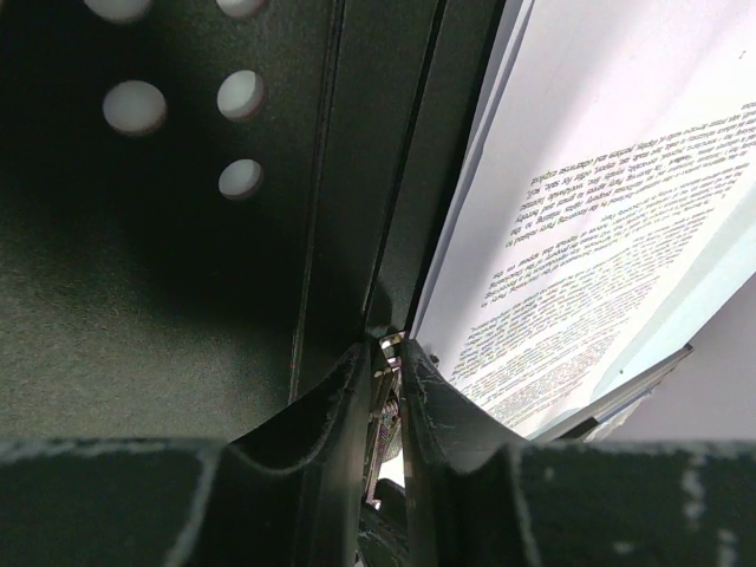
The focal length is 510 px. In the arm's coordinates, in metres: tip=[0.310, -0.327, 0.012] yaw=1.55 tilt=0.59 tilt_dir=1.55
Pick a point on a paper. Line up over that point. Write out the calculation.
Paper: pixel (660, 97)
Where the gripper would land: (374, 344)
Gap right in the picture ≈ 0.097 m
Gap up in the picture ≈ 0.050 m
Picture right, in the arm's axes = (cos(yaw), sin(yaw)) = (cos(1.55), sin(1.55)) = (0.021, 1.000)
Picture up, in the arm's axes = (-sin(yaw), cos(yaw)) = (-1.000, 0.021)
Move = gap right × picture right + gap up × picture up = 0.097 × (0.021, 1.000) + 0.050 × (-1.000, 0.021) = (-0.048, 0.098) m
New position = tip + move = (0.310, -0.327) + (-0.048, 0.098) = (0.262, -0.229) m
Length of the move = √((-0.048)² + 0.098²) = 0.109 m
Lined up before the move (within 0.02 m)? 0.109 ≥ 0.02, so no
